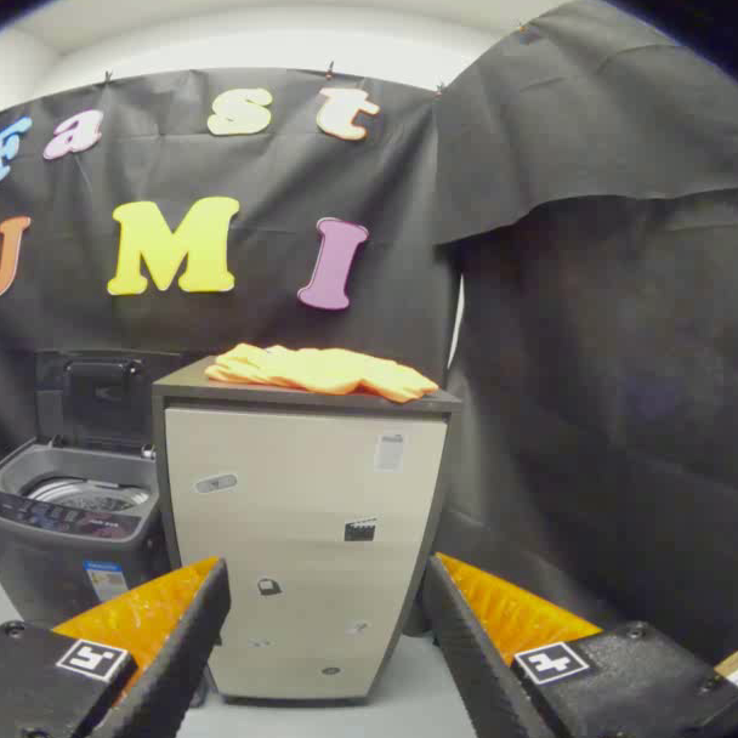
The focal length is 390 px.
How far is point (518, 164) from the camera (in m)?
0.55
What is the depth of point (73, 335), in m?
0.92
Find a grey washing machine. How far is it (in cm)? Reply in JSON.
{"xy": [66, 534], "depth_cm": 42.6}
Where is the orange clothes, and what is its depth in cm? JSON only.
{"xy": [321, 370], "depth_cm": 49.8}
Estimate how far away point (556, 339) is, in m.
0.66
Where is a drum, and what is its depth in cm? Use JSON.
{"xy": [89, 493], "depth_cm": 65.9}
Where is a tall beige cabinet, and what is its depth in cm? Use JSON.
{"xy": [302, 539], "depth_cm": 50.2}
